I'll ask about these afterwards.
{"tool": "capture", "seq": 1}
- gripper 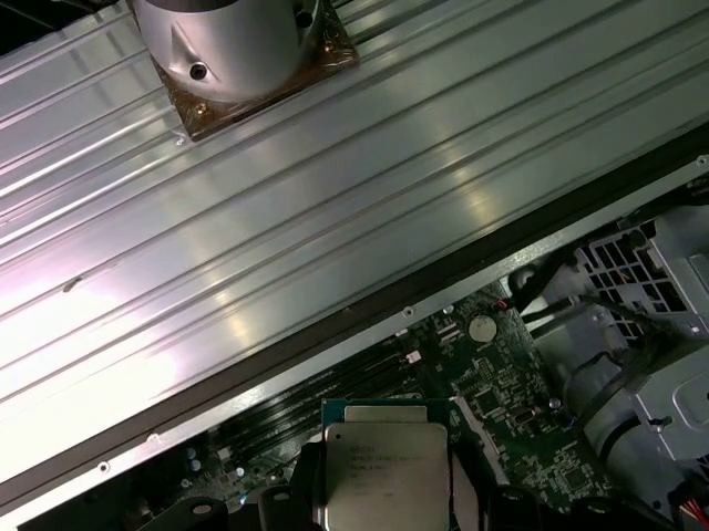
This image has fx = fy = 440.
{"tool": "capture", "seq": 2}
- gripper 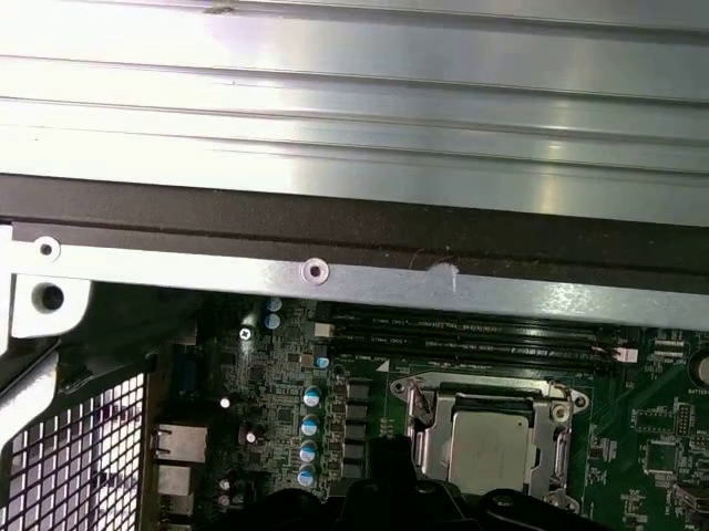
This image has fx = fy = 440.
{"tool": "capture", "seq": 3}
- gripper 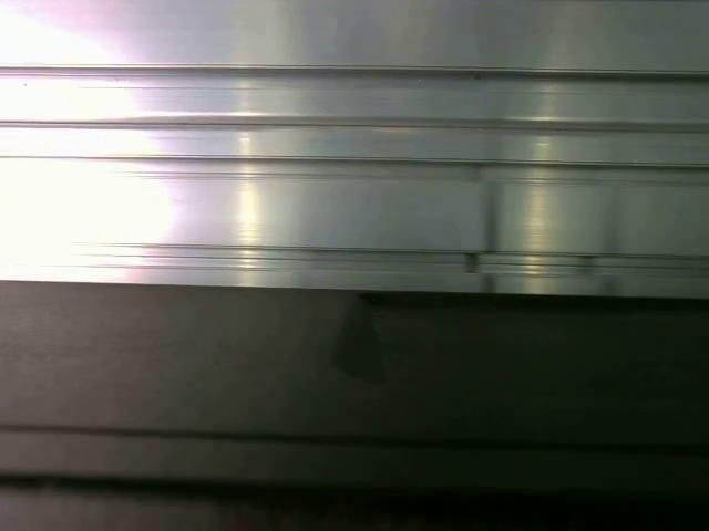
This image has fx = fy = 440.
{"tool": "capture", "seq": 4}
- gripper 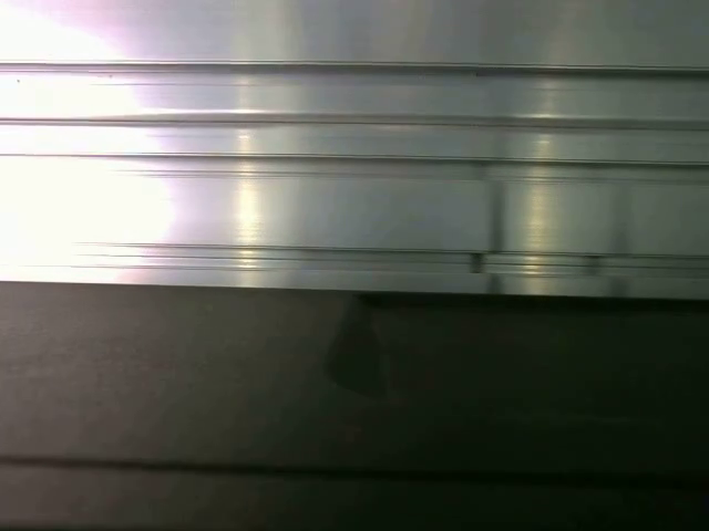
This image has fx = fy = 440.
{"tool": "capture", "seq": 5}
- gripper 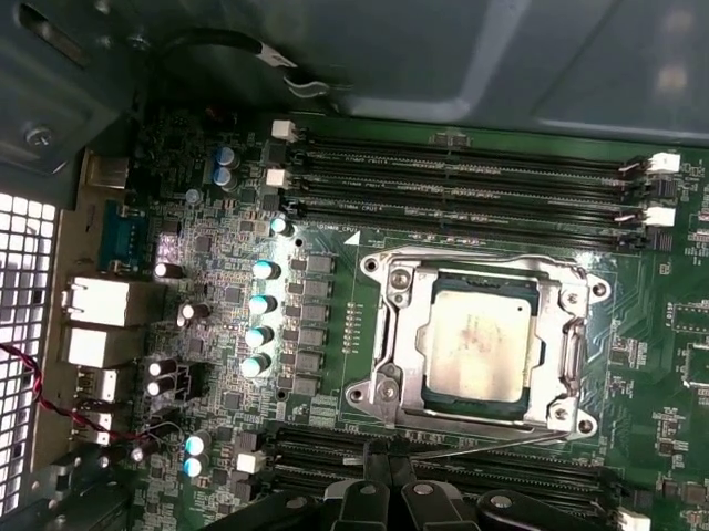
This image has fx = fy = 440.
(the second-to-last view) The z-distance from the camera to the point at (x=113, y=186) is 8.1 inches.
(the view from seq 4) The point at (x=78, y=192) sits 8.2 inches from the camera.
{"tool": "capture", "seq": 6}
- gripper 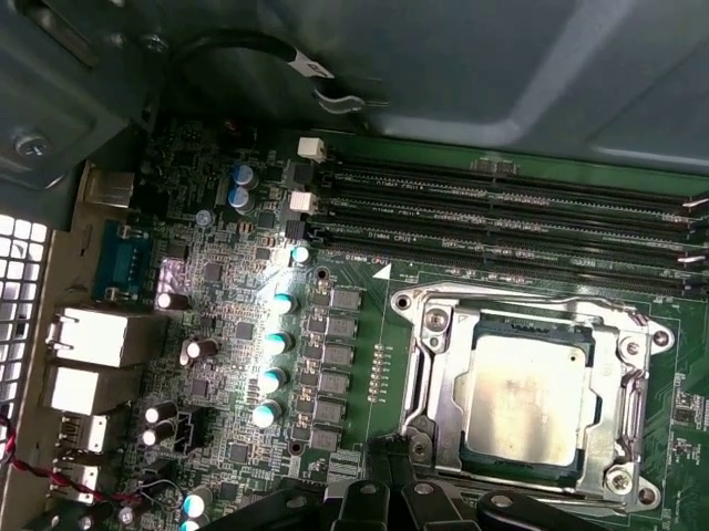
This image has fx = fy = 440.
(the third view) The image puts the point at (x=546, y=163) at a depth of 8.0 inches.
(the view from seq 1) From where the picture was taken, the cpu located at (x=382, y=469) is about 5.9 inches away.
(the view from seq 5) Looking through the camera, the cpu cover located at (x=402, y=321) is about 7.1 inches away.
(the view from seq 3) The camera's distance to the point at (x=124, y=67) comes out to 7.9 inches.
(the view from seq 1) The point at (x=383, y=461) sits 5.9 inches from the camera.
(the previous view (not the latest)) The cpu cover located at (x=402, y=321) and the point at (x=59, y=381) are 5.4 inches apart.
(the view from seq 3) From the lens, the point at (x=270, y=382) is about 10.9 inches away.
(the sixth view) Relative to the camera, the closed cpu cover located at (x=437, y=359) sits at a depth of 6.2 inches.
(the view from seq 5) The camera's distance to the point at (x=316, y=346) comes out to 7.4 inches.
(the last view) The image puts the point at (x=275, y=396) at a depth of 6.5 inches.
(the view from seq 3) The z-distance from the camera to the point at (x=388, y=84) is 7.7 inches.
